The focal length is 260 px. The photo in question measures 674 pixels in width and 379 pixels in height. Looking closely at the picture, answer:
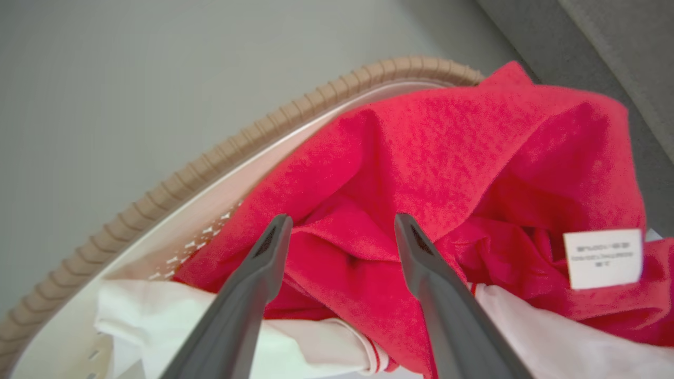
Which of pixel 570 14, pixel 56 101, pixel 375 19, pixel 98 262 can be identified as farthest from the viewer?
pixel 375 19

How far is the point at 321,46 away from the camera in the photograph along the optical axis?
0.296m

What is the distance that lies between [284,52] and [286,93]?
0.050m

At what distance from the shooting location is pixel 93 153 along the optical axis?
9.45 inches

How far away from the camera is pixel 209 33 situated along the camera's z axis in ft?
0.901

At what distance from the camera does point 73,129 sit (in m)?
0.239

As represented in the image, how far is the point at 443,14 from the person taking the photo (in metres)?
0.330

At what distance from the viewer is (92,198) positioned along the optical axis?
0.771ft

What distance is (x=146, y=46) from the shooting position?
26.1cm

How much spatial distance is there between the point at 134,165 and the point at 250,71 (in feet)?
0.500

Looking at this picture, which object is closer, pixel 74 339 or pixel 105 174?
pixel 74 339

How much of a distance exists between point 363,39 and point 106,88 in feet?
0.931

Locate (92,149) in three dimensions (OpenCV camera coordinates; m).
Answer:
(-0.239, -0.051, 0.240)

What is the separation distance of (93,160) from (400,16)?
0.382 m

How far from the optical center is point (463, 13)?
32.7 cm

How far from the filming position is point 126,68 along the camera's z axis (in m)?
0.255

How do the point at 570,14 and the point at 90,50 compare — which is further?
the point at 90,50

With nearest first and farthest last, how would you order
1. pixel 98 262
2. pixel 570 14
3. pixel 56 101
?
pixel 98 262, pixel 570 14, pixel 56 101

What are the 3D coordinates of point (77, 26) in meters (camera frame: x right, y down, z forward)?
(-0.276, -0.185, 0.251)

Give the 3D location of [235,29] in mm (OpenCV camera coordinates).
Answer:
(-114, -192, 280)

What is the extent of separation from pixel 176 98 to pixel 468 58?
0.349 metres

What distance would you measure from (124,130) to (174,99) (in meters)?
0.057

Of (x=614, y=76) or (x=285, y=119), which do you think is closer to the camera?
(x=285, y=119)
